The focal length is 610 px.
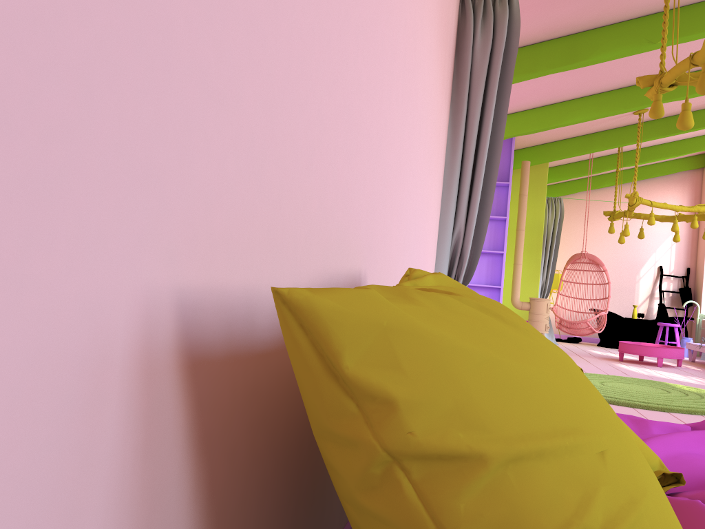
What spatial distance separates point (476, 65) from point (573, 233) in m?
10.2

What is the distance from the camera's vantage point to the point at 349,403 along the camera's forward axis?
2.09 ft

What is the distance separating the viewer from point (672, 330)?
37.9 feet

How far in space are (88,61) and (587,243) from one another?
540 inches

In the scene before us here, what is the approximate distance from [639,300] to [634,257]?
2.98ft

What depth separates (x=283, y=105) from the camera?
943 millimetres

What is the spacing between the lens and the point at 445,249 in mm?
3766

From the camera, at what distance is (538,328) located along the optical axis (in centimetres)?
871

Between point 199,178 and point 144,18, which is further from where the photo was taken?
point 199,178

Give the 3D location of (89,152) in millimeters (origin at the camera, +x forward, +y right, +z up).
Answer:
(507, -218, 99)

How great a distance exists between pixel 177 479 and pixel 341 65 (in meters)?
0.88

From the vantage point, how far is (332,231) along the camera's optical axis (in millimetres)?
1295

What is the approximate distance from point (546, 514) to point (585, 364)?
810cm

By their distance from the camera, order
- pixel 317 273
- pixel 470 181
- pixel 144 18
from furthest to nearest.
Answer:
pixel 470 181, pixel 317 273, pixel 144 18

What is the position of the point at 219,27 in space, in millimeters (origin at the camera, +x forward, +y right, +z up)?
(717, -156, 286)

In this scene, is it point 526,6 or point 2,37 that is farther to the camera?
point 526,6

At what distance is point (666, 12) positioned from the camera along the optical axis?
444 centimetres

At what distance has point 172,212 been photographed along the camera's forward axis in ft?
2.11

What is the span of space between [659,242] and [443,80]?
1120cm

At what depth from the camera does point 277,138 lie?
0.93 m

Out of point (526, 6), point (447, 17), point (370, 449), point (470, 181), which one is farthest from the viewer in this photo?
point (526, 6)

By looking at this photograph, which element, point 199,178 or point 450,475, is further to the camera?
point 199,178

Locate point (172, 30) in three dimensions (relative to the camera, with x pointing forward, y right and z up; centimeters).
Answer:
(62, -18, 24)
